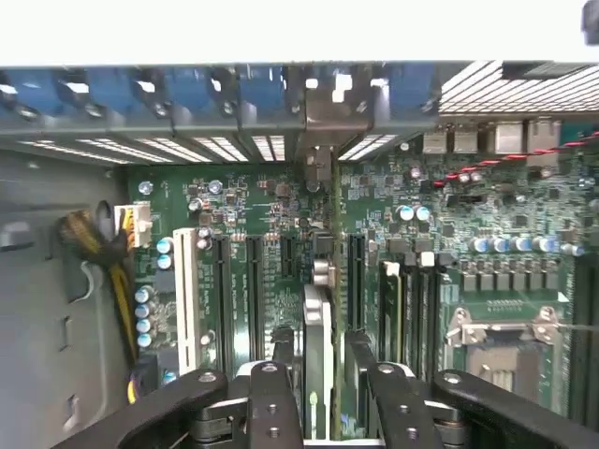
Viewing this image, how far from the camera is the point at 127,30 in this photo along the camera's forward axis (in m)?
0.071

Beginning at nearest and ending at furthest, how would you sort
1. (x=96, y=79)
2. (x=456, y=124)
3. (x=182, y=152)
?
(x=96, y=79) → (x=182, y=152) → (x=456, y=124)

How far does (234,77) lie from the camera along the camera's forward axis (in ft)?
0.356

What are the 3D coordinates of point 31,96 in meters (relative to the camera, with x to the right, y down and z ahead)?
(-0.074, -0.037, 0.101)

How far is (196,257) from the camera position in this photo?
220 millimetres

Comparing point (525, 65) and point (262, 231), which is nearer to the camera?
point (525, 65)

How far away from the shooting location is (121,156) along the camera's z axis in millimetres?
169

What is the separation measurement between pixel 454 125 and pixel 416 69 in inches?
4.74

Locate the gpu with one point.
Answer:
[316,365]

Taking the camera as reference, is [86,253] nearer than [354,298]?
Yes

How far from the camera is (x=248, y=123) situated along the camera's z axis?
4.48 inches

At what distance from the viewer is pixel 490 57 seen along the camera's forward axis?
0.072 meters

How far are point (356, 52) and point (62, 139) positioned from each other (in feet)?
0.342

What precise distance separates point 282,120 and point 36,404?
0.493 feet

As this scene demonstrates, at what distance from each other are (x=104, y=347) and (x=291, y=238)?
12.1 cm

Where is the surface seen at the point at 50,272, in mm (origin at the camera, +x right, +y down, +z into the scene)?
(-108, 19, 158)

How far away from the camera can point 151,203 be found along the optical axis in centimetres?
22.0

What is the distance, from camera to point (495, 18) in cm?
7.2
